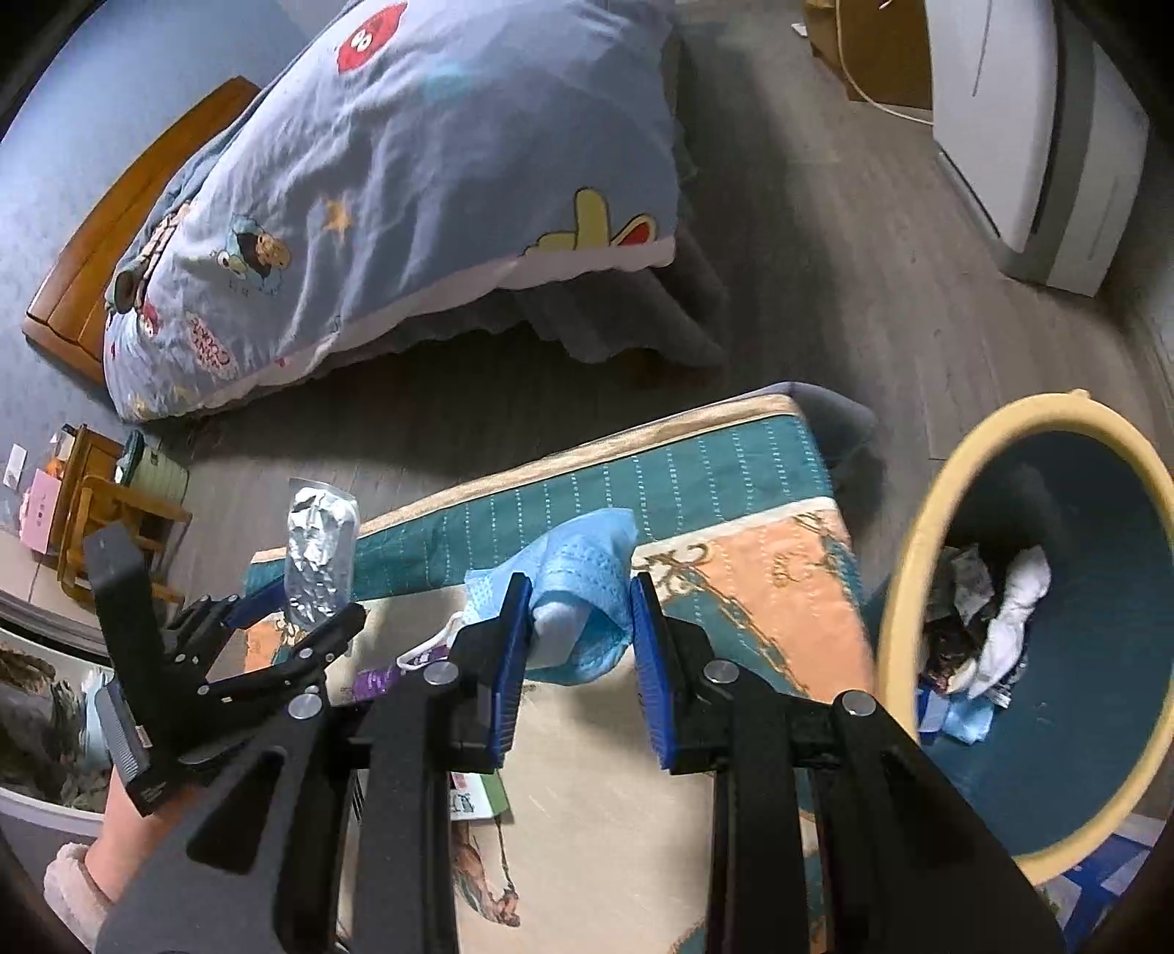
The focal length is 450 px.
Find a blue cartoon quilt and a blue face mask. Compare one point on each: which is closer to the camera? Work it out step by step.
Blue cartoon quilt: pixel (438, 153), depth ≈ 21.1 cm
Blue face mask: pixel (577, 568), depth ≈ 11.9 cm
Comparison: 11.9 < 21.1
Closer: blue face mask
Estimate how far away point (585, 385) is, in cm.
58.5
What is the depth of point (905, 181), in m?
0.509
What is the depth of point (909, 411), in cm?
40.8
